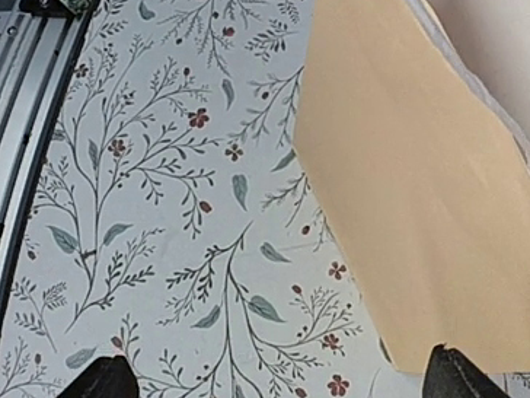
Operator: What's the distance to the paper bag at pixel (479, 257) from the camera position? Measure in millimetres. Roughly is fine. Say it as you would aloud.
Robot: One hundred eighty-six millimetres
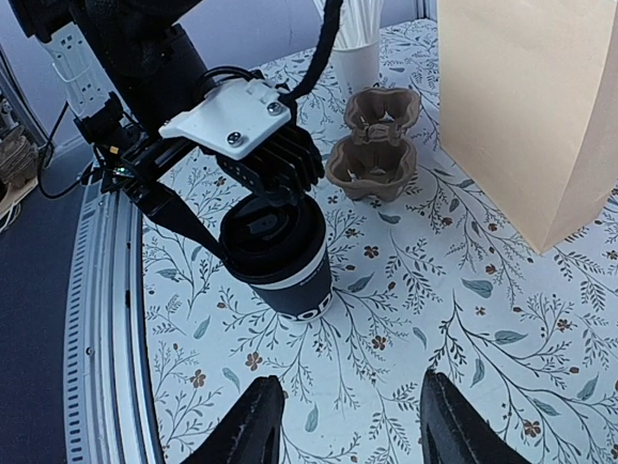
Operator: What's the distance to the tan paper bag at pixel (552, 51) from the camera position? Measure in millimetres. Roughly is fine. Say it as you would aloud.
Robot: Two hundred twenty-nine millimetres
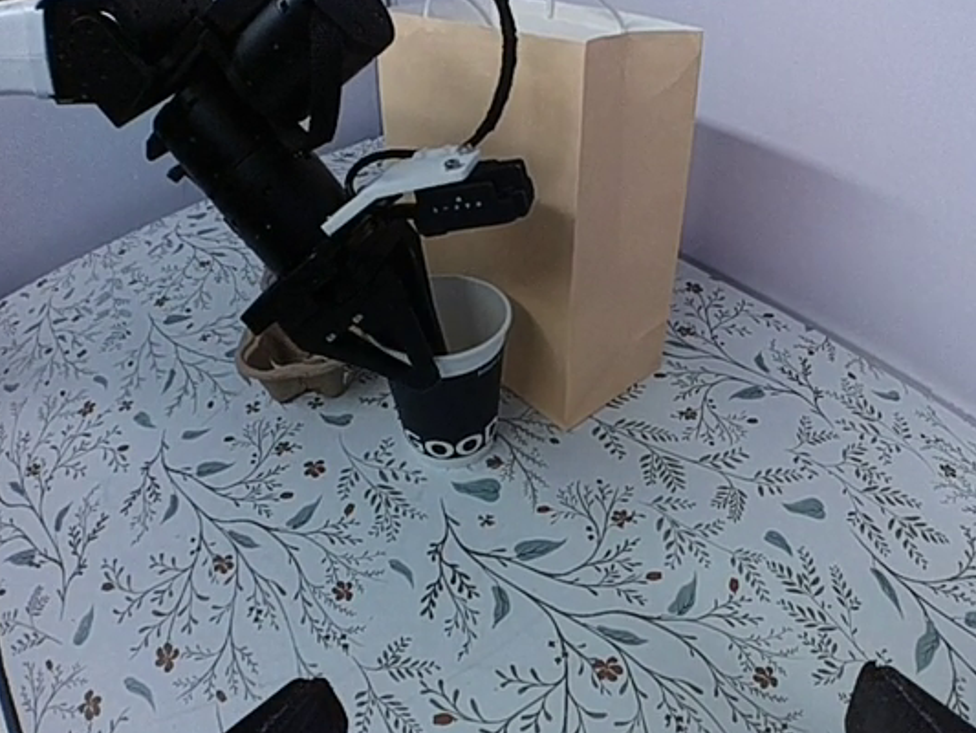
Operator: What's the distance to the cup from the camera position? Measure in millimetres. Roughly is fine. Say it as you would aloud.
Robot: Three hundred eighty-three millimetres
